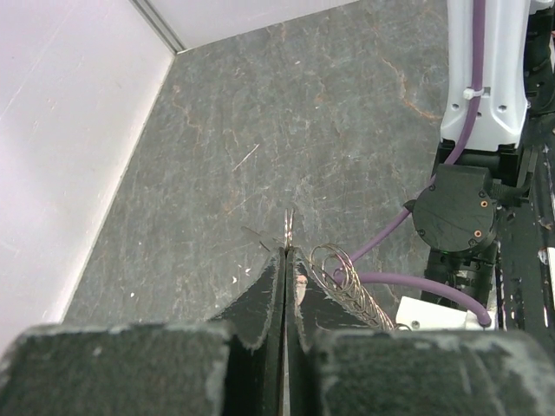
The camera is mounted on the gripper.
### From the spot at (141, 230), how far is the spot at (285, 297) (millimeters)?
664 millimeters

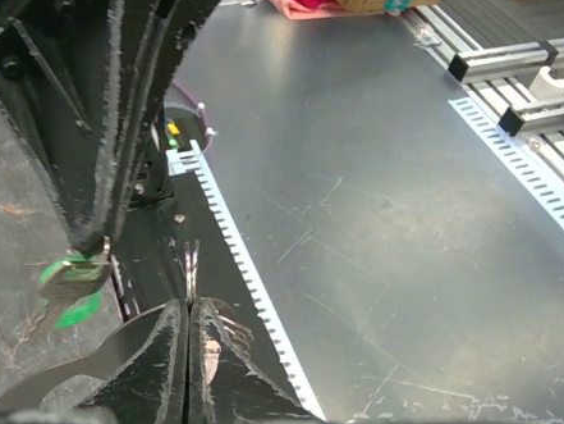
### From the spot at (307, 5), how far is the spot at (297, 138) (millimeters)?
273 millimeters

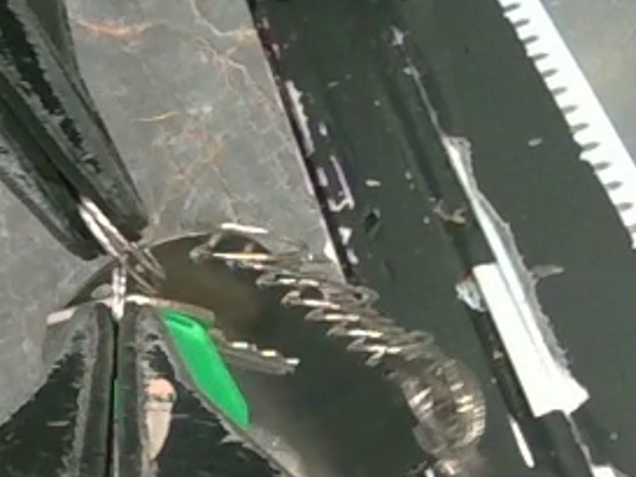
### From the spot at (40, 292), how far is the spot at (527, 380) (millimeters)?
235 millimeters

